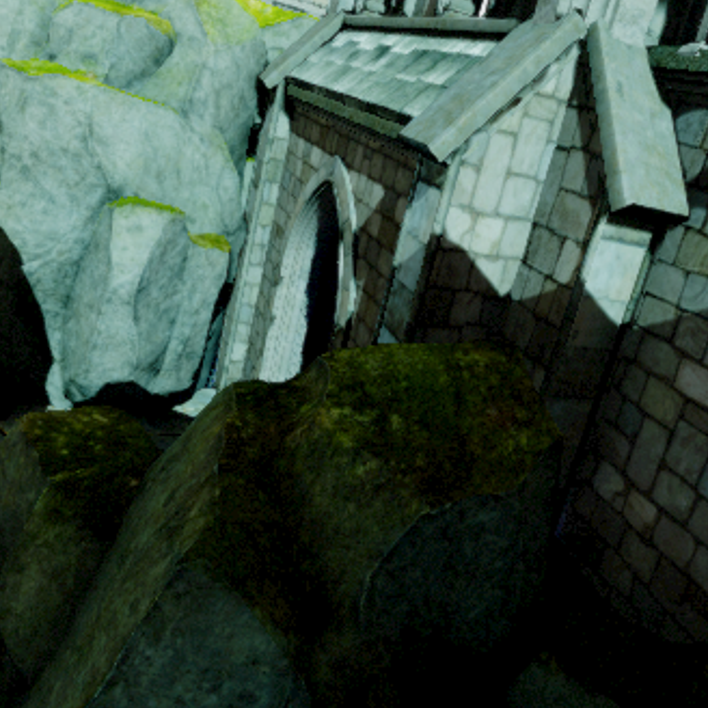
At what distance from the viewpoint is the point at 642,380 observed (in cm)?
603

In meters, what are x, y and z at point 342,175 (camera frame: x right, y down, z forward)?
(-0.13, -2.46, 9.34)

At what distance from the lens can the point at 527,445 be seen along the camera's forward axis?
497cm

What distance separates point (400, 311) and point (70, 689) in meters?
3.95

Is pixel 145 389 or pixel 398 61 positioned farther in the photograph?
pixel 145 389

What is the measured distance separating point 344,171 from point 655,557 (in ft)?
20.2

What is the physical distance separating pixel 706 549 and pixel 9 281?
10867mm

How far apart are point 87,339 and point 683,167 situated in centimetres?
931

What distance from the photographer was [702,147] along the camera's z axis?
5.49m

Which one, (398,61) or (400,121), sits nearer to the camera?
(400,121)

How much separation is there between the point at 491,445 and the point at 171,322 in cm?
829

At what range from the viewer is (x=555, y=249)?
6.19 metres

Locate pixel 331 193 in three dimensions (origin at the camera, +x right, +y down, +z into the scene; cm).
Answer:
(-30, -240, 1013)

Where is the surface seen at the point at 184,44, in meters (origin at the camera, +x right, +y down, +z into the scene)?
(-2.72, -5.08, 11.25)

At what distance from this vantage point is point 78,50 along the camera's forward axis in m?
10.9

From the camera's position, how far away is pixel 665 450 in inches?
227

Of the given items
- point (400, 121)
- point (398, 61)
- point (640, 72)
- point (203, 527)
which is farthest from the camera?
point (398, 61)

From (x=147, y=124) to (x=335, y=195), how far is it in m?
3.63

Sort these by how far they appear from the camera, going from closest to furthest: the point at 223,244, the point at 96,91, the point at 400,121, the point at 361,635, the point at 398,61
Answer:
the point at 361,635 < the point at 400,121 < the point at 398,61 < the point at 96,91 < the point at 223,244

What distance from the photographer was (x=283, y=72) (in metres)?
11.6

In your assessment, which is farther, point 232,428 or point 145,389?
point 145,389

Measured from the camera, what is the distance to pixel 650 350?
5.95 meters

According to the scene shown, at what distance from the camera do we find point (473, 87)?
6055 millimetres
